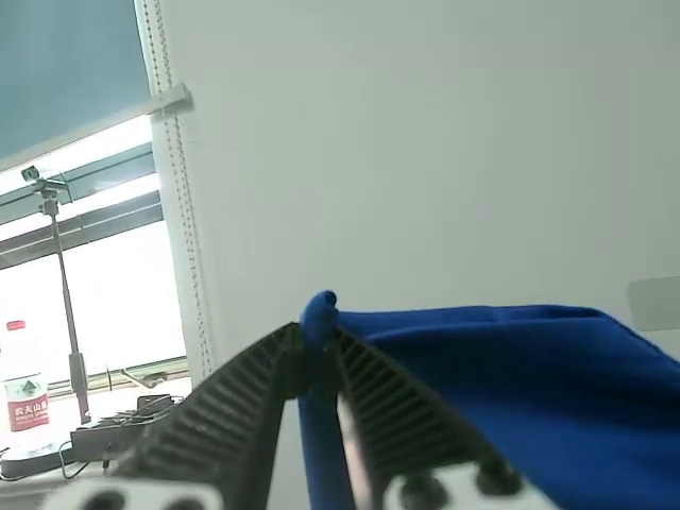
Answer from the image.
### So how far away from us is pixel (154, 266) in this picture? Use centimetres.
89.4

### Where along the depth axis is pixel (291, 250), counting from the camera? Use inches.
26.4

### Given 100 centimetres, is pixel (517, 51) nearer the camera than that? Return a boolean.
true

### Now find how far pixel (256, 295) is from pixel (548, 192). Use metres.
0.404

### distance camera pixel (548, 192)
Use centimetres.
57.6

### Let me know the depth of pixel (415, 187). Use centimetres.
62.3

